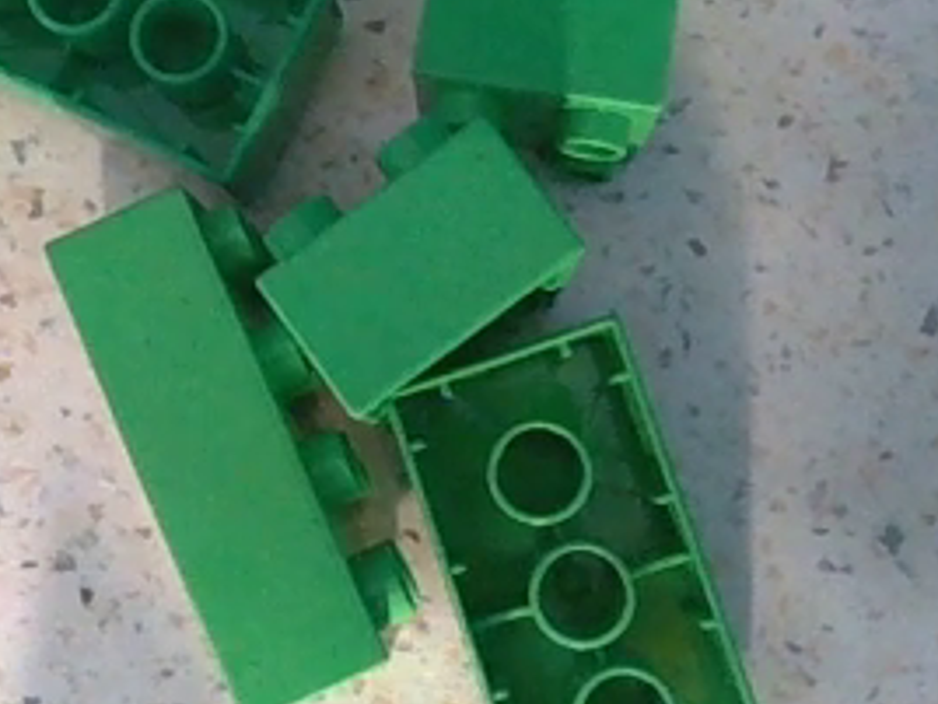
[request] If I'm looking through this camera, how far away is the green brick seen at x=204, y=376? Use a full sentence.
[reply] Measured from the camera, the green brick seen at x=204, y=376 is 17 cm away.
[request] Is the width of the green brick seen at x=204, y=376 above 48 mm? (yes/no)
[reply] No
